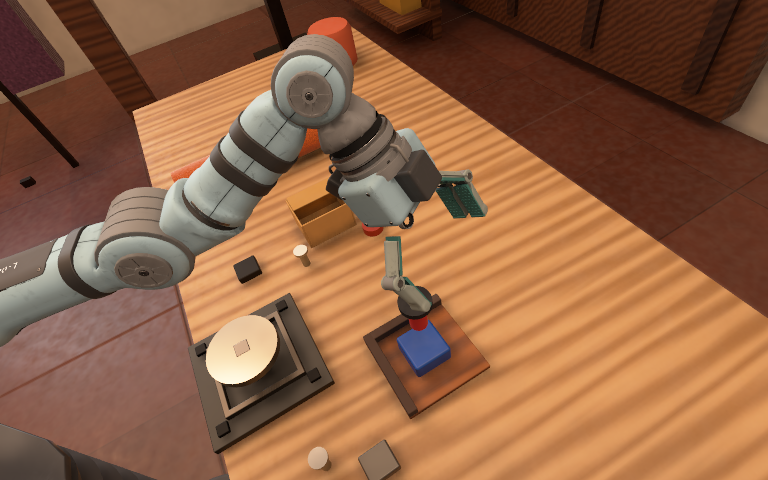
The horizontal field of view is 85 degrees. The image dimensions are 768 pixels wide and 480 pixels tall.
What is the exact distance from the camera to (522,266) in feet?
3.222

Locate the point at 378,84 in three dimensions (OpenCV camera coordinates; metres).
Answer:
(-0.021, -0.595, 1.600)

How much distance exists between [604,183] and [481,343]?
1611mm

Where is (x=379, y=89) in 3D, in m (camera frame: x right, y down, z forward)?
(-0.017, -0.567, 1.576)

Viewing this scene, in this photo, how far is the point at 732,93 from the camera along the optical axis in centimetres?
199.8

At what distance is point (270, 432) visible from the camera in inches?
32.65

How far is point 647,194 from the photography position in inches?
79.64

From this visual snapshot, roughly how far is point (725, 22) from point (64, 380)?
11.006 ft

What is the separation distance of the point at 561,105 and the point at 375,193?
2586 millimetres

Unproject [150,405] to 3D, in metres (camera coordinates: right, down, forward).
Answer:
(-0.966, 0.685, 1.731)

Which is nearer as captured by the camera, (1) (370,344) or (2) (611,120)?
(1) (370,344)

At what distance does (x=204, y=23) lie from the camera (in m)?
4.277

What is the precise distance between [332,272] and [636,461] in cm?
72.0

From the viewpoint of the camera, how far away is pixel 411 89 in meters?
1.542

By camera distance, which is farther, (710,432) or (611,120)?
(611,120)

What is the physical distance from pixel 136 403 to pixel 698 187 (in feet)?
8.913

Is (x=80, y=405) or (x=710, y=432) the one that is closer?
(x=710, y=432)

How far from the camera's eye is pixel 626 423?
2.433 ft

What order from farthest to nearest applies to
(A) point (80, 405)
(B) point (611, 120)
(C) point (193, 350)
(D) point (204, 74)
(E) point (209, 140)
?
(D) point (204, 74) → (B) point (611, 120) → (A) point (80, 405) → (E) point (209, 140) → (C) point (193, 350)

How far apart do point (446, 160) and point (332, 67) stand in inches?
38.71

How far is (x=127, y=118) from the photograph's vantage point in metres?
3.326

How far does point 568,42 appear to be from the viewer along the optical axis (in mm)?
2693

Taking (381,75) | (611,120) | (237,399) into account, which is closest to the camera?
(237,399)
